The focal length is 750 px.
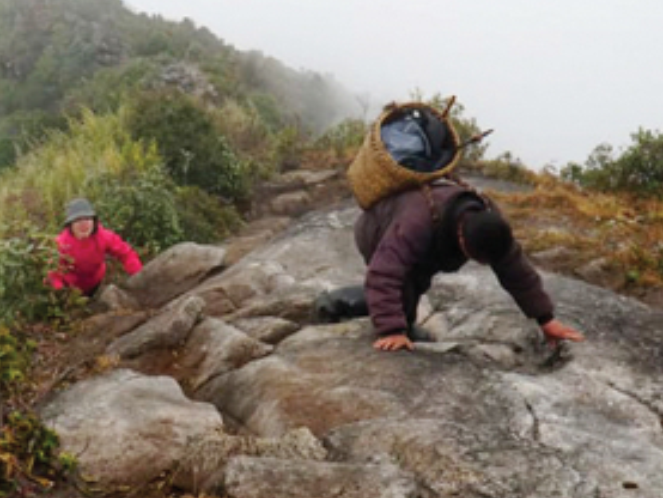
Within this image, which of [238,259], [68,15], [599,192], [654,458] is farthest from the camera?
[68,15]

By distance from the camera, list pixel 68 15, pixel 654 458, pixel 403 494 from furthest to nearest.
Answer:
pixel 68 15, pixel 654 458, pixel 403 494

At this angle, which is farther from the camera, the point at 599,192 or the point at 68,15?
the point at 68,15

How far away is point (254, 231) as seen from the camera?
9.49 meters

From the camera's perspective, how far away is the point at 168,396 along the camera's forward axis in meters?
4.13

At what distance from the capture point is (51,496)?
3.05 m

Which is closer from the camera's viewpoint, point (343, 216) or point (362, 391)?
point (362, 391)

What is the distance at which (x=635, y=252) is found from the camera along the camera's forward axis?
681cm

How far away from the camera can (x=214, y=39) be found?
34329 mm

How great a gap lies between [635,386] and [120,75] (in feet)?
61.9

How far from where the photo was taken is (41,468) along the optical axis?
315cm

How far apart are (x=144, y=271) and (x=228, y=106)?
24.5ft

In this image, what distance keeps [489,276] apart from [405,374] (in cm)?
212

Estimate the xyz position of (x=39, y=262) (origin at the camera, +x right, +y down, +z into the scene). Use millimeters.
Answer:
(-2372, 114, 5789)

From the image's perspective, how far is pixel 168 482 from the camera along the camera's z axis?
10.8 ft

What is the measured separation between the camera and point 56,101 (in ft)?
90.5

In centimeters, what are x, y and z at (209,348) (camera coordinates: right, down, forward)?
(-83, 66, 500)

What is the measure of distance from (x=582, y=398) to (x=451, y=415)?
2.57ft

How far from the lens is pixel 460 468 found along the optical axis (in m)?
3.46

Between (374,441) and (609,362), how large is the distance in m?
1.84

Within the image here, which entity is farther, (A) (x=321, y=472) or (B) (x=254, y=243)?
(B) (x=254, y=243)

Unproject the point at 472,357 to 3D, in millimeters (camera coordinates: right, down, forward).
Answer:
(790, 637, 4775)

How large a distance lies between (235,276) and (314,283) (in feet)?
2.41
